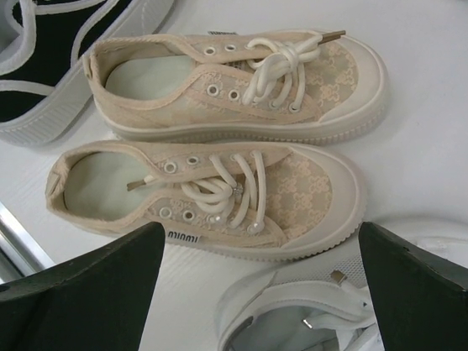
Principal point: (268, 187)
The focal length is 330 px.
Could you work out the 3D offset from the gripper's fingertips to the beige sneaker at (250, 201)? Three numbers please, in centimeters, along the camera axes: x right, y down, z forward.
(-0.9, -1.1, 8.4)
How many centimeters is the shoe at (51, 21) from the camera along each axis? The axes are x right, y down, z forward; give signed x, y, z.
(-16.3, -12.5, 24.4)
